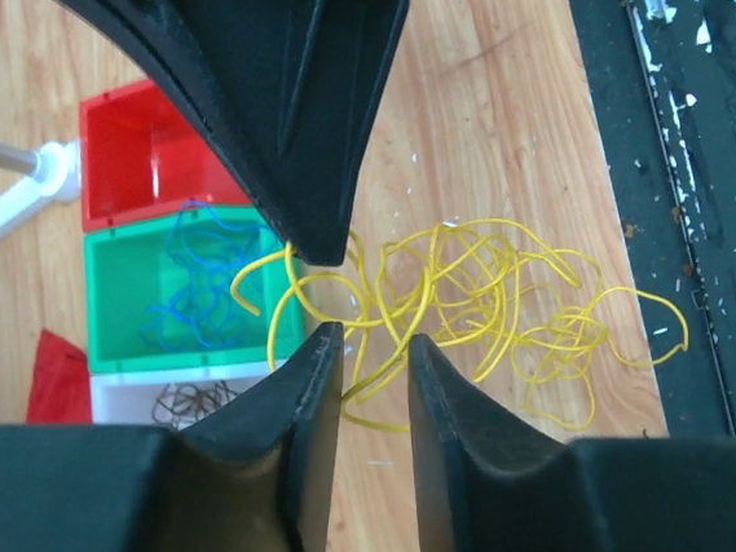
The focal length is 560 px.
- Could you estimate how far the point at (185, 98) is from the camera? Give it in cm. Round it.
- The camera is 14 cm from the point at (185, 98).
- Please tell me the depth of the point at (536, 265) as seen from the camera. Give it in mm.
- It's roughly 405 mm from the lens.
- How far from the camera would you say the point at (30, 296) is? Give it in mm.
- It's roughly 623 mm from the lens.
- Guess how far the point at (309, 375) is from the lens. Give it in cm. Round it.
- Maybe 11 cm.
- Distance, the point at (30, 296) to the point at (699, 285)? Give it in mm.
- About 650 mm.
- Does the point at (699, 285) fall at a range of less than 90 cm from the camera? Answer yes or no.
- Yes.
